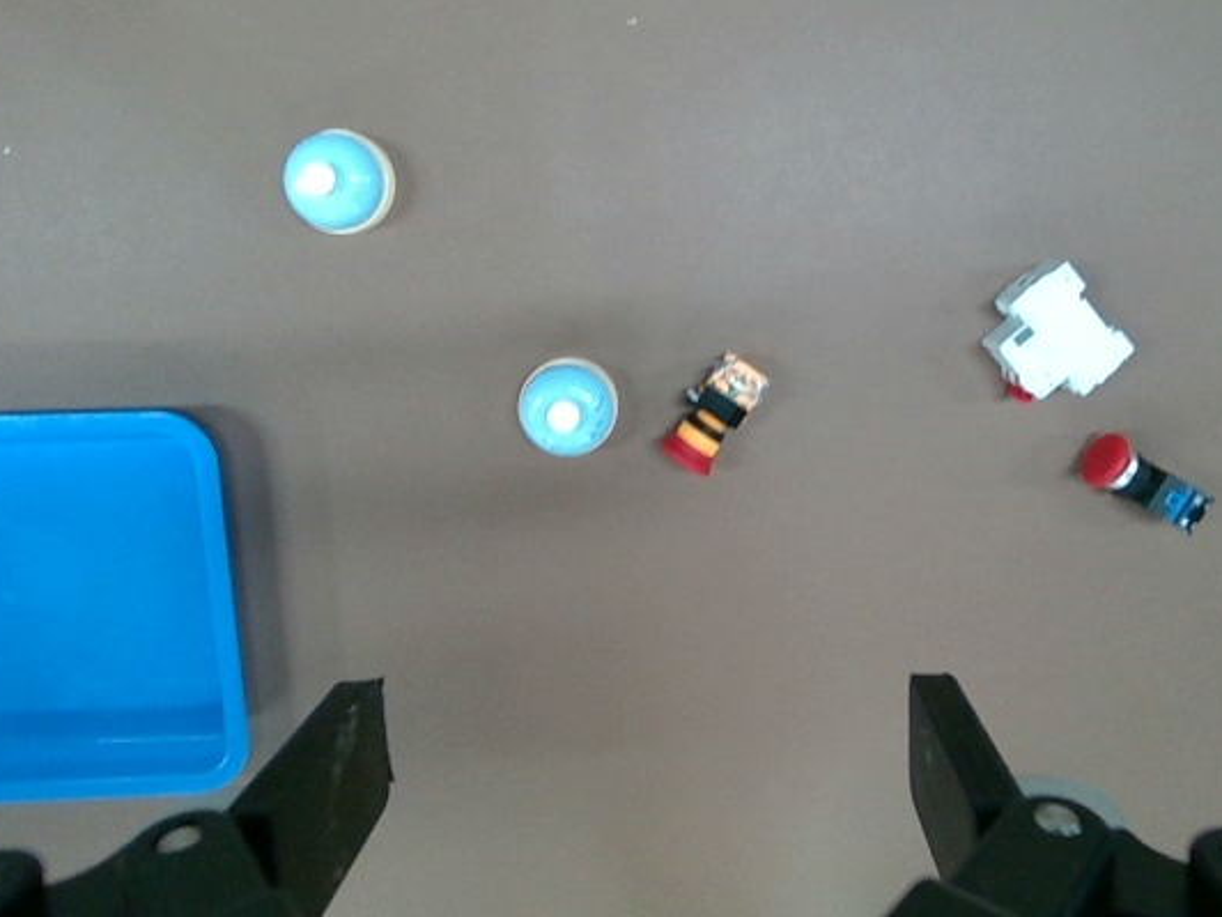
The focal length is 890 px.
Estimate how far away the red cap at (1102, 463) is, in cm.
57.3
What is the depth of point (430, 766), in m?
0.629
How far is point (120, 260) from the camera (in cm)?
57.3
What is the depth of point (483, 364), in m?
0.587
